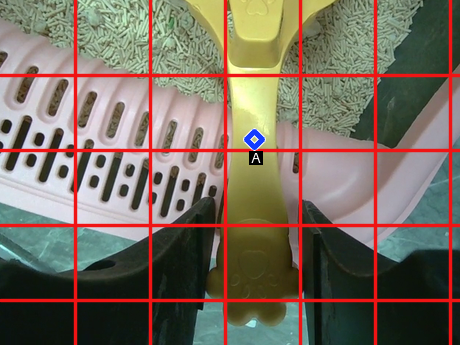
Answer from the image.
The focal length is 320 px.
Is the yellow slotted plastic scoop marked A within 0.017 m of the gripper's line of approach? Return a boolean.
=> False
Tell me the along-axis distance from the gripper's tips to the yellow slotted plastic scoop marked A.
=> 0.011 m.
